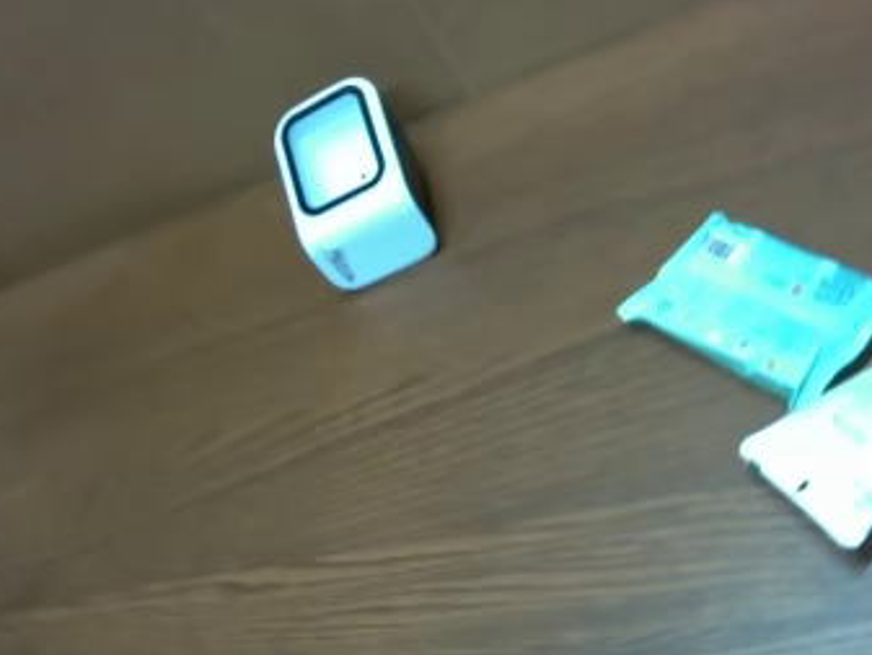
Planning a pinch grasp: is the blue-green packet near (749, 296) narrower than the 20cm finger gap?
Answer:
yes
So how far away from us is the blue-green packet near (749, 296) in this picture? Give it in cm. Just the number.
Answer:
46.5
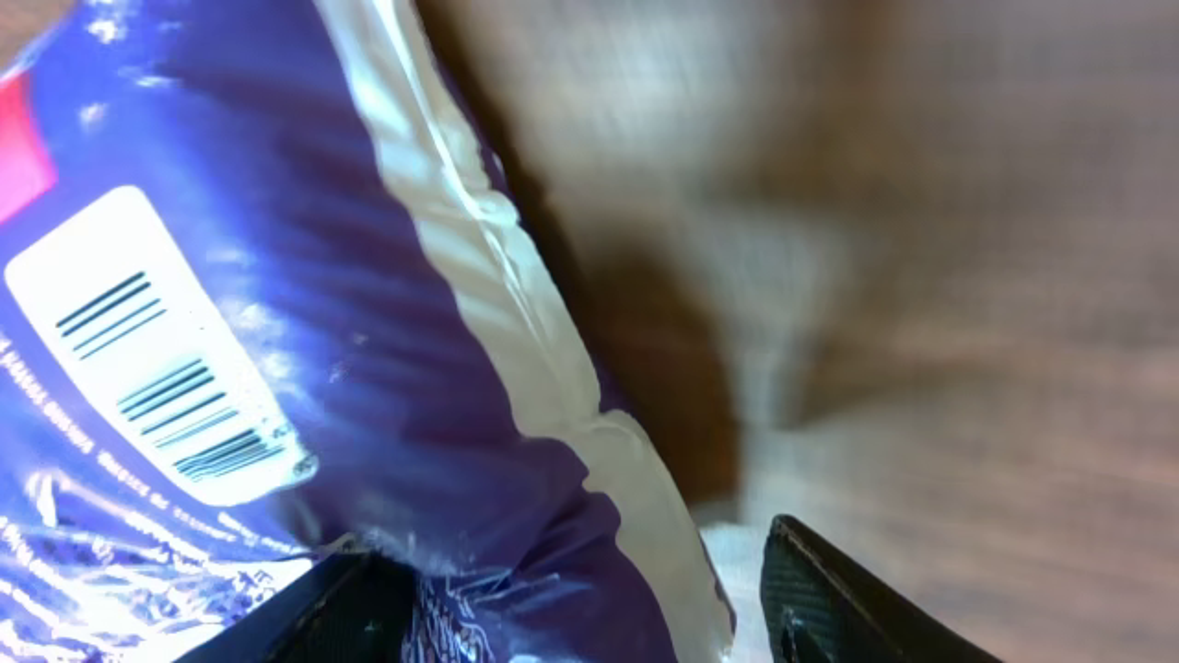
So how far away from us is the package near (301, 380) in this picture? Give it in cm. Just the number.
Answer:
7.8
